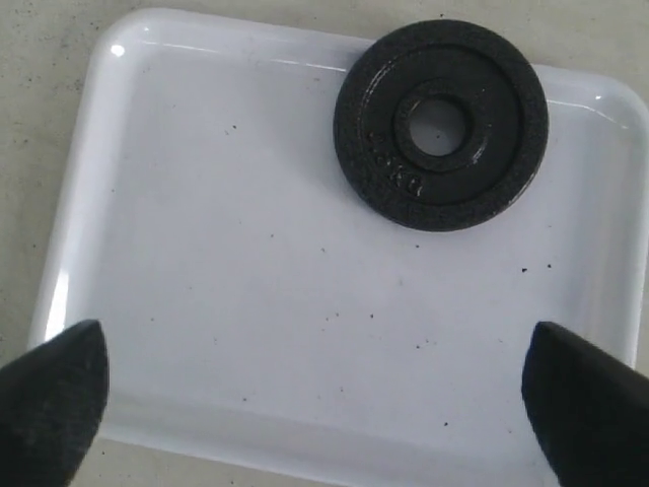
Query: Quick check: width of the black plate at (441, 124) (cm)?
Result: 8.9cm.
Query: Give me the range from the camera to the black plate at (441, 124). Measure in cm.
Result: 22.0cm.
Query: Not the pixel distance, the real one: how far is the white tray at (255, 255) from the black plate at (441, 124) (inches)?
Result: 4.0in.
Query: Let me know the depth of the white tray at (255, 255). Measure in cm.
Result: 23.0cm.
